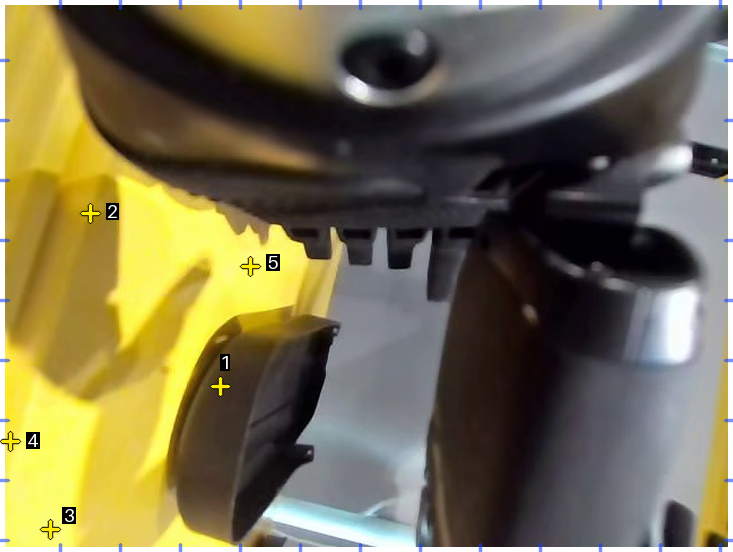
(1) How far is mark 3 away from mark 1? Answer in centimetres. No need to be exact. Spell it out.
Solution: Nine centimetres.
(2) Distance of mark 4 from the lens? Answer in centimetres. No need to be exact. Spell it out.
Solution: Ten centimetres.
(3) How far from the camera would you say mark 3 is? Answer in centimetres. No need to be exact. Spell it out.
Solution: Thirteen centimetres.
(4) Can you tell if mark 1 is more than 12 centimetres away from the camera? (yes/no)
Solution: Yes.
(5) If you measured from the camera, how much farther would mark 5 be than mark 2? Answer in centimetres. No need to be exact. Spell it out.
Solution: Thirteen centimetres.
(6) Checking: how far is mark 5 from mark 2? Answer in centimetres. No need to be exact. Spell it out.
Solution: Thirteen centimetres.
